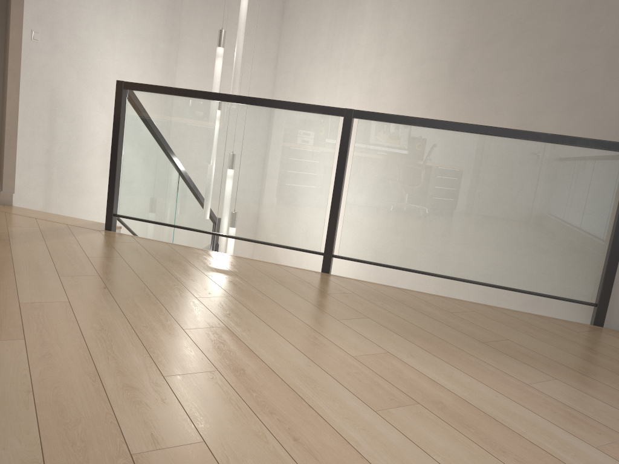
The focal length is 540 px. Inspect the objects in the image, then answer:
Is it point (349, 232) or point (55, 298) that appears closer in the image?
point (55, 298)

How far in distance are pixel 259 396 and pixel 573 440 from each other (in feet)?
3.14

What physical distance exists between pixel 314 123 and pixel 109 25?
2.64m

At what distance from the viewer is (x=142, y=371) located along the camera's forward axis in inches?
65.7

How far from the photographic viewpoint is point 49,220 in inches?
146

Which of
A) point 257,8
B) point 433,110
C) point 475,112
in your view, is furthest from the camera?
point 257,8

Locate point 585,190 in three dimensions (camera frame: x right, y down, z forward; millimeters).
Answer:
(1499, -228, 2912)

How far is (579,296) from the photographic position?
2985mm

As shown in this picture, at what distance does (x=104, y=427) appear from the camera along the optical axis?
1.34m

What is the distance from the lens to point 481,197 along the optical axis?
3.05 metres

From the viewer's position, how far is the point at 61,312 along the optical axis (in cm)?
206

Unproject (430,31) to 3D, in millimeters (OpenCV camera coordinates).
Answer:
(974, -1611, 4310)

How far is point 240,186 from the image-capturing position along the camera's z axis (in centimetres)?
340

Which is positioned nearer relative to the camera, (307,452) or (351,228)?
(307,452)

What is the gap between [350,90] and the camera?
523 cm

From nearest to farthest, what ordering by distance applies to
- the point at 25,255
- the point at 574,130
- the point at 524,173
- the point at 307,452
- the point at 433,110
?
1. the point at 307,452
2. the point at 25,255
3. the point at 524,173
4. the point at 574,130
5. the point at 433,110

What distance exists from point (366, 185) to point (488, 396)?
5.33 feet

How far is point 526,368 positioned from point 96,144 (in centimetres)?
413

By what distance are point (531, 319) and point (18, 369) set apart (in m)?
2.46

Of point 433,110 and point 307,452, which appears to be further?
point 433,110

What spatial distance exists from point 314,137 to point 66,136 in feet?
7.90

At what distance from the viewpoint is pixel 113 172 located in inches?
141

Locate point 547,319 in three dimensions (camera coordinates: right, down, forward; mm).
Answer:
(1317, 482, 2960)
